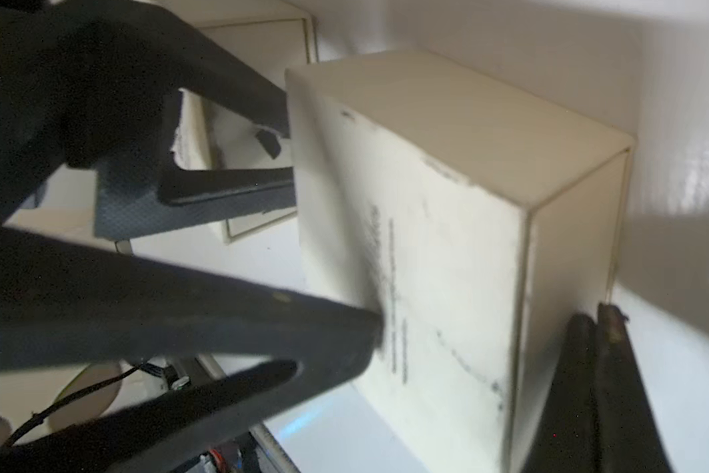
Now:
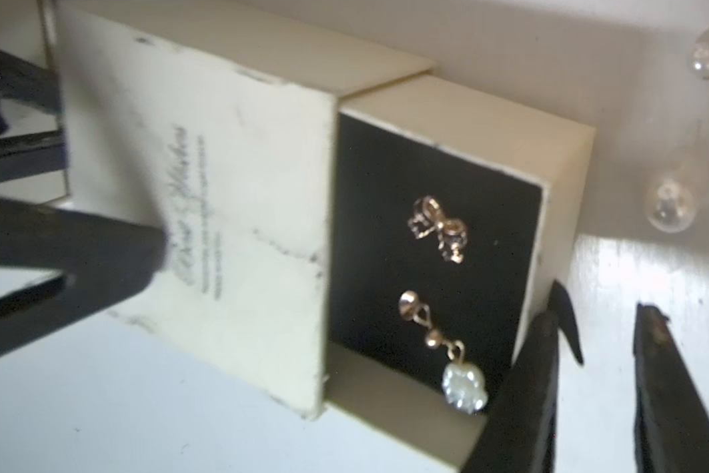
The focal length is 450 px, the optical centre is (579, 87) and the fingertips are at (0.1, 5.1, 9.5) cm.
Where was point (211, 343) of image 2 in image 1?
[401, 420]
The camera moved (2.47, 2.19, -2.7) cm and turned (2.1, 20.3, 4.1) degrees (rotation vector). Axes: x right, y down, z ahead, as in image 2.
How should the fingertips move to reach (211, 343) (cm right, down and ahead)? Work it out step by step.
Match in image 1: (401, 420)
Lens distortion: small
Without the rotation = (401, 420) rotated by (-2.1, -20.3, -4.1) degrees = (200, 554)
Disparity in y = 554 - 343 = 211 px
Pixels from centre = 554 - 87 = 467 px
Depth = (focal length * move down - pixels from centre * move ahead) / disparity = (450 * 2.19 - 467 * (-2.7)) / 211 = (985.5 - (-1260.9)) / 211 = 2246.4 / 211 = 10.6 cm
Right of the camera ~ -8.7 cm
Down from the camera ~ 5.6 cm
From the fingertips = (right, down, depth) - fingertips = (-8.7, 5.6, 10.6) - (0.1, 5.1, 9.5) = (-8.8, 0.5, 1.1) cm
Between the fingers? no
